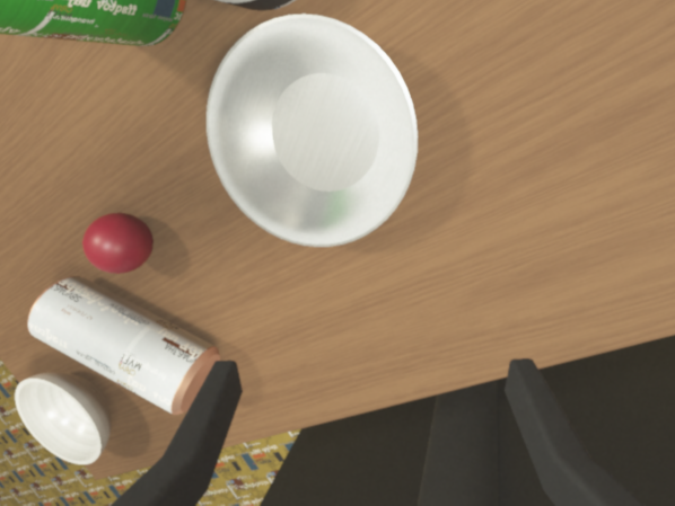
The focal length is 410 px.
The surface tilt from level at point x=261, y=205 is 53 deg.
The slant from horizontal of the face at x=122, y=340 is 51 deg.
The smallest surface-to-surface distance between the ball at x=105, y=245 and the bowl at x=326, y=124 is 8.9 centimetres.
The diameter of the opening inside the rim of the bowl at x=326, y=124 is 11.3 centimetres.
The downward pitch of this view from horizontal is 60 deg.
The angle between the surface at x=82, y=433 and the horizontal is 46 deg.
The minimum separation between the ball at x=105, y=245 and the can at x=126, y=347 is 3.1 centimetres.
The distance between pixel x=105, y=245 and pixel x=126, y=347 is 7.6 centimetres.
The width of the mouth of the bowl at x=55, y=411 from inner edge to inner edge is 8.9 centimetres.
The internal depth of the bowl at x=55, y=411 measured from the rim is 3.0 centimetres.
